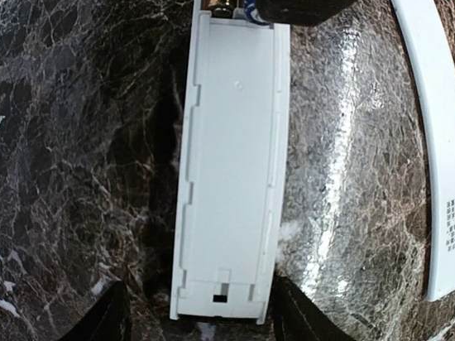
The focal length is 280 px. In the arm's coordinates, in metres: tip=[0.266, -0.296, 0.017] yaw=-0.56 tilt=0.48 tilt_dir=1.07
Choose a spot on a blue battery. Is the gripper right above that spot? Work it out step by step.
Blue battery: pixel (249, 12)
Going straight down, the gripper lands at: (202, 294)
Error right in the image ≈ 0.016 m
Error up in the image ≈ 0.090 m
Image right, in the arm's axes = (cos(yaw), sin(yaw)) = (cos(-0.56), sin(-0.56)) = (0.847, -0.531)
Image up, in the arm's axes = (-sin(yaw), cos(yaw)) = (0.531, 0.847)
Move = error right × image right + error up × image up = 0.016 × (0.847, -0.531) + 0.090 × (0.531, 0.847) = (0.061, 0.068) m
Goal = tip + move = (0.266, -0.296) + (0.061, 0.068) = (0.327, -0.228) m
Distance to move = √(0.061² + 0.068²) = 0.091 m
Lined up (within 0.02 m)? 0.091 ≥ 0.02, so no
